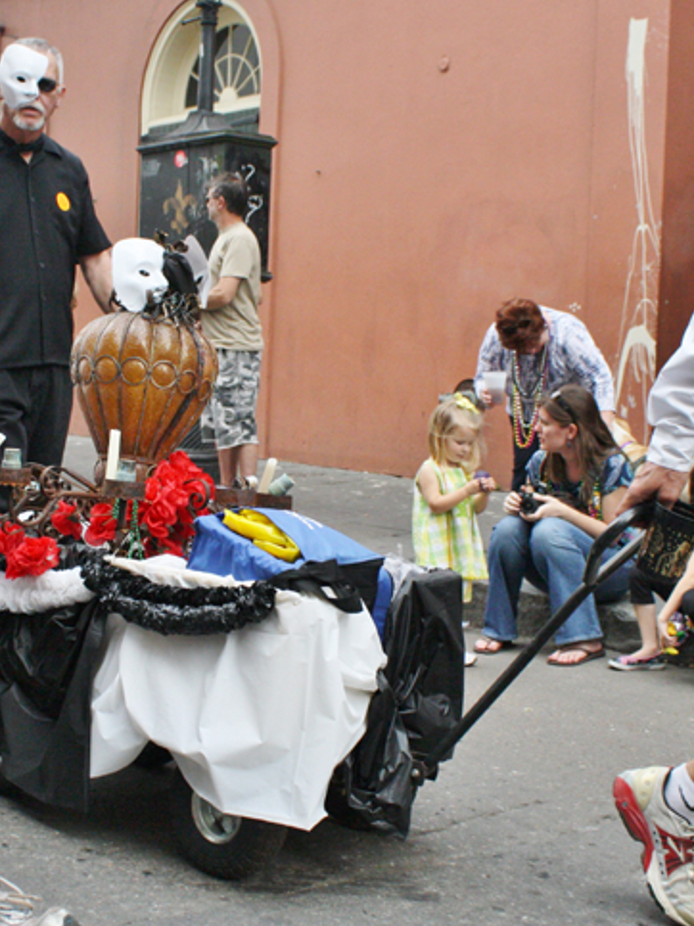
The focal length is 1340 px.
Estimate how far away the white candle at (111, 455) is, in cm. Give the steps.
Edge pixels: (114, 428), (111, 480)
Real span ≈ 13.2 cm
Apparent span = √((114 - 111)² + (480 - 428)²) = 52 px
Depth = focal length × real span / apparent span = 1340 × 13.2 / 52 = 340.2 cm
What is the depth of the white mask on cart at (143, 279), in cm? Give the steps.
Edge pixels: (139, 237), (139, 311)
Real span ≈ 20.5 cm
Apparent span = 311 - 237 = 74 px
Depth = focal length × real span / apparent span = 1340 × 20.5 / 74 = 371.2 cm
